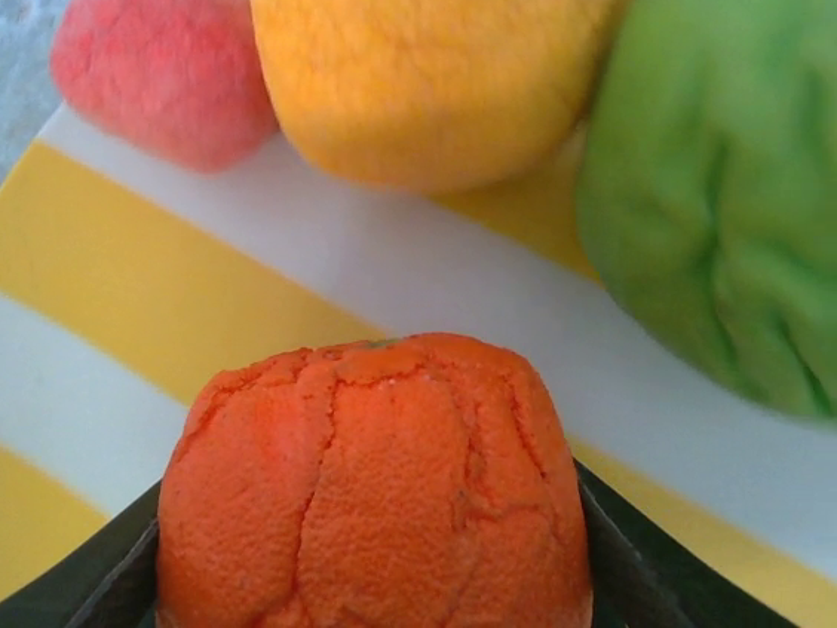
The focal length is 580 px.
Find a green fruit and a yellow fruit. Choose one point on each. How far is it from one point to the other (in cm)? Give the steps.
Green fruit: at (719, 183), depth ≈ 6.2 cm
Yellow fruit: at (437, 36), depth ≈ 7.3 cm
Gap in the image plane ≈ 3.5 cm
Depth gap = 7.3 - 6.2 = 1.1 cm
Total distance = √(gap in the image plane² + depth gap²) = √(3.5² + 1.1²) = 3.7 cm
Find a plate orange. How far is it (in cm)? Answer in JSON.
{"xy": [370, 496], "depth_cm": 6.6}
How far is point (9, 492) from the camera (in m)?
0.12
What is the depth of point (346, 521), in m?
0.07
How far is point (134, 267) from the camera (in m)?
0.13
